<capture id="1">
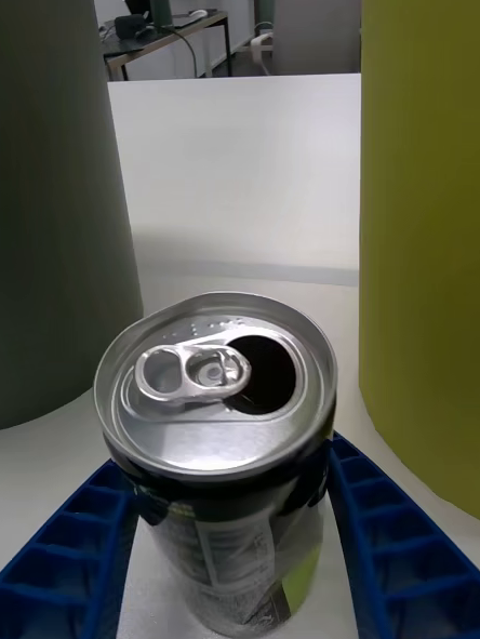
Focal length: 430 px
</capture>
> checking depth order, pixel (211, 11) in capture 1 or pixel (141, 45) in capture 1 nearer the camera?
pixel (141, 45) in capture 1
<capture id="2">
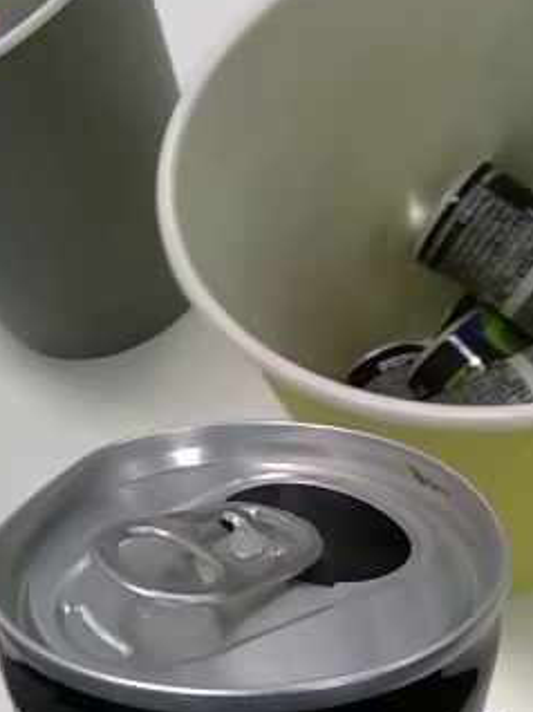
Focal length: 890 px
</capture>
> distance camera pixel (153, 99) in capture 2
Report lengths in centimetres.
44.7
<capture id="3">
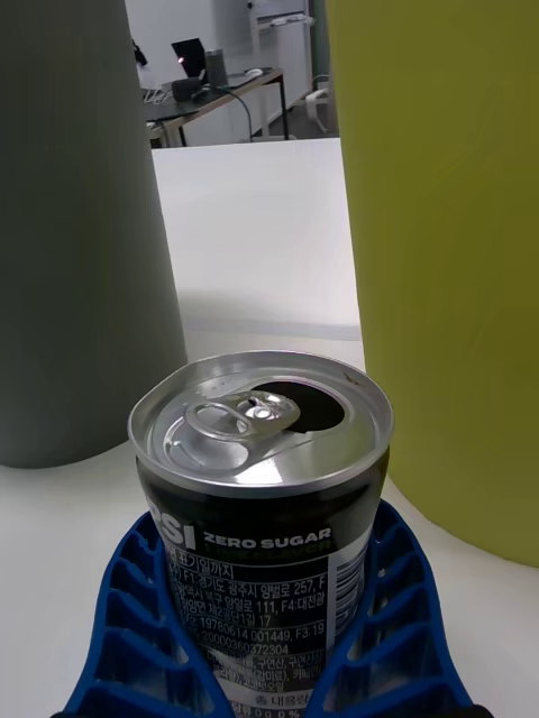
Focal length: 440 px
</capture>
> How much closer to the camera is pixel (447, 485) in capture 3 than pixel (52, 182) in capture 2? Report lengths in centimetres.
24.4
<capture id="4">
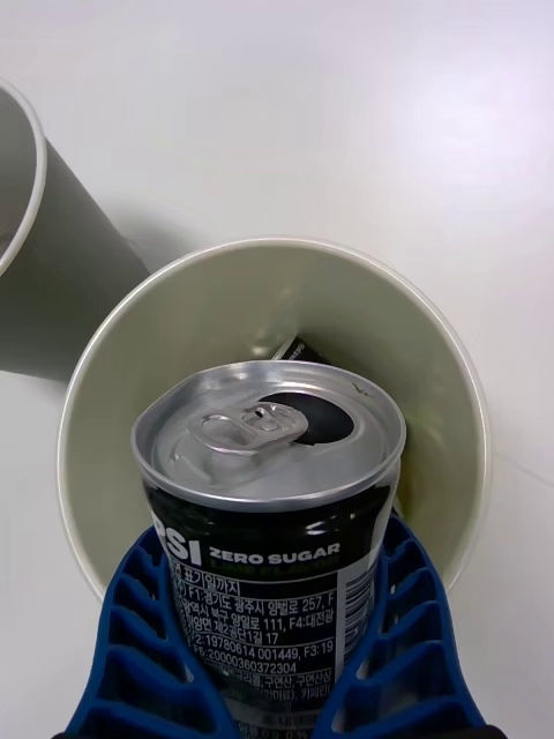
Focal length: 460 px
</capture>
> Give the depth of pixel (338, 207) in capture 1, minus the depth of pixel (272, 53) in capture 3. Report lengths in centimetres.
-340.6
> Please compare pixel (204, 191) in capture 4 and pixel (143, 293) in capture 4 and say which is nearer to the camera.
pixel (143, 293) in capture 4
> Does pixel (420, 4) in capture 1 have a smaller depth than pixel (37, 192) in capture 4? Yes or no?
yes
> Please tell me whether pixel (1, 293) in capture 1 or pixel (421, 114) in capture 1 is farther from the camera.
pixel (1, 293) in capture 1
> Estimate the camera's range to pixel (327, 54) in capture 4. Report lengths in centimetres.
53.2
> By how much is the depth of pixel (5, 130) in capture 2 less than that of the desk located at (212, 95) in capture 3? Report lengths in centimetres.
145.6
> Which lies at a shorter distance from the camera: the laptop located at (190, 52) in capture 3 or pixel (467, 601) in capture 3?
pixel (467, 601) in capture 3
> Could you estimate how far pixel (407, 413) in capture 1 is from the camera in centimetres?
16.1
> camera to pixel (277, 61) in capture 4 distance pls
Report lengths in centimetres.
54.3
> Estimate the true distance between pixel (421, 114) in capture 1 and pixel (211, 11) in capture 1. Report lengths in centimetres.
279.2
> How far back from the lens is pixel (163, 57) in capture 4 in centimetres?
58.2
